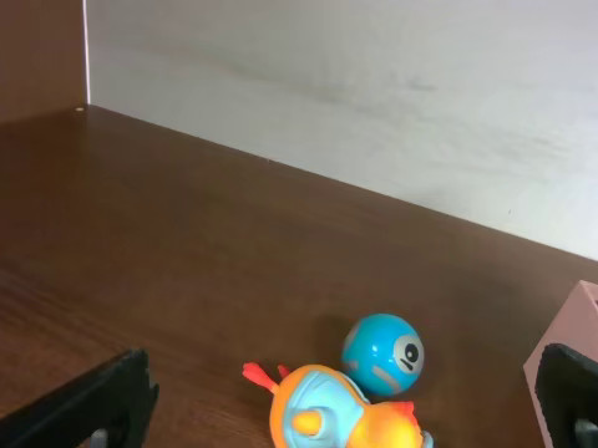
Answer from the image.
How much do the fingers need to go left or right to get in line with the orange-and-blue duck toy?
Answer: 13 mm left
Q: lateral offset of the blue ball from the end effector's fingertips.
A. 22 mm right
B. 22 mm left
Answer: A.
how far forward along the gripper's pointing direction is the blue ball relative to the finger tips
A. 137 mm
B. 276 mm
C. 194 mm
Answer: A.
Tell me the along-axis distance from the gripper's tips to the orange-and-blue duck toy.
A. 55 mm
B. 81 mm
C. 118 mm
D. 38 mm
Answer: B.
